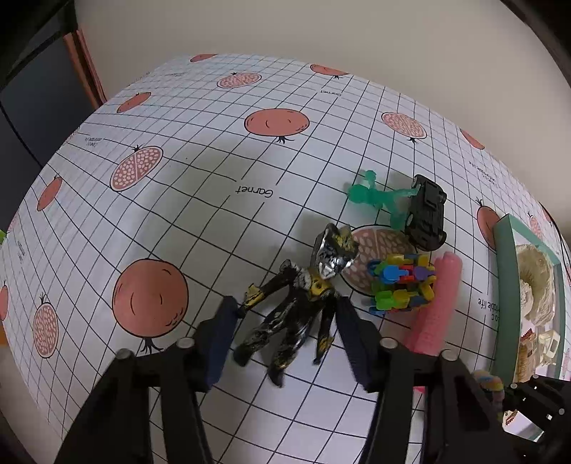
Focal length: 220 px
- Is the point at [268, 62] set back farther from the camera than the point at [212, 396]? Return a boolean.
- true
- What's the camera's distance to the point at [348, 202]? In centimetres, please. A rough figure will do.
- 17 centimetres from the camera.
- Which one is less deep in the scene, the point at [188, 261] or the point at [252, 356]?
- The point at [252, 356].
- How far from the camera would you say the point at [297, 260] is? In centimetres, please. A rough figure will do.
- About 15 centimetres.
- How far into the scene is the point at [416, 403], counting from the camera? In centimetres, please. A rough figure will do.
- Its depth is about 10 centimetres.
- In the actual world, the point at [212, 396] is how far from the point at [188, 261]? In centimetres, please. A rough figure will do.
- It comes to 10 centimetres.
